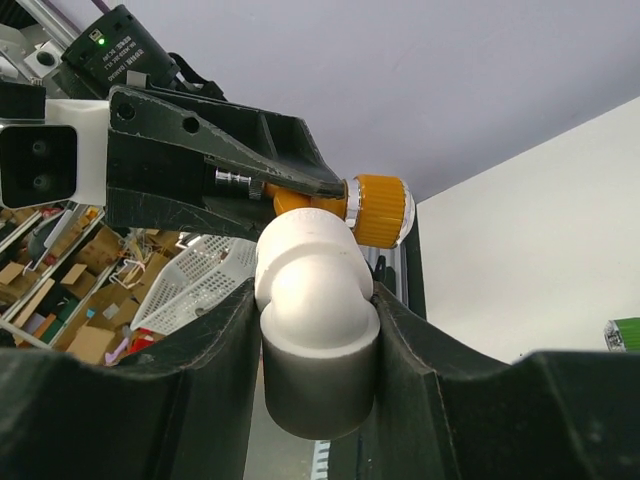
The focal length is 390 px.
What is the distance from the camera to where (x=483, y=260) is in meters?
0.52

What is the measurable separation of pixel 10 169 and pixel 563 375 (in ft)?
0.74

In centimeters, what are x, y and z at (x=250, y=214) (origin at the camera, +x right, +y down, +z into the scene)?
(-3.6, -1.3, 19.9)

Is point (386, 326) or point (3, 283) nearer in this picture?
point (386, 326)

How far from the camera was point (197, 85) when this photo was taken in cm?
31.7

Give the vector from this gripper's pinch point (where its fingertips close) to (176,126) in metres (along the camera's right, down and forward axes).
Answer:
(-0.067, -0.072, 0.038)

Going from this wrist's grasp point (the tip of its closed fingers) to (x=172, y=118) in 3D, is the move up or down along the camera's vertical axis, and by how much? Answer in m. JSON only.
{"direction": "up", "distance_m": 0.076}

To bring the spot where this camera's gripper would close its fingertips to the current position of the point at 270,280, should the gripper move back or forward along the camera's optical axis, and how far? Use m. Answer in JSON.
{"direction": "back", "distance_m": 0.032}

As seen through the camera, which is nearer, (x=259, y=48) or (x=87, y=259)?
(x=259, y=48)

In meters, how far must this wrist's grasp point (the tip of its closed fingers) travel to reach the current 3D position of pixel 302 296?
0.04

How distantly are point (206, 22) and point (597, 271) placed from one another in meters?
0.65

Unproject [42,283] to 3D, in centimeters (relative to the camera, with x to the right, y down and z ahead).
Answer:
(-241.9, 38.1, 335.8)

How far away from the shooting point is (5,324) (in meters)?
3.01

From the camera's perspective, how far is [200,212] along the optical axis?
0.20 metres

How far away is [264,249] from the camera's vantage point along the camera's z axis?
5.05 inches

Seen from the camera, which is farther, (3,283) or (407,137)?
(3,283)

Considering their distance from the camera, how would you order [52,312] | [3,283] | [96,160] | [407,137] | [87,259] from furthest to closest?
[87,259] → [52,312] → [3,283] → [407,137] → [96,160]

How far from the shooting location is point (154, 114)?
0.19 metres

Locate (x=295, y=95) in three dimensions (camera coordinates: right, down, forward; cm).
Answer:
(-4.6, -25.2, 68.4)

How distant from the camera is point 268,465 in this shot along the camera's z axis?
1.693ft

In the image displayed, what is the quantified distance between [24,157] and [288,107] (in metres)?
0.56

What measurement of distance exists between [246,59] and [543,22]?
0.46 m

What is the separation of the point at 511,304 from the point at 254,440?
1.311 ft

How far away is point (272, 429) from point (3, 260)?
3757mm

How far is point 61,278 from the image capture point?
353.8cm

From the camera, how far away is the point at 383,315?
4.34 inches

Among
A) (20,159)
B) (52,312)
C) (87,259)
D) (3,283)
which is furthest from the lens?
(87,259)
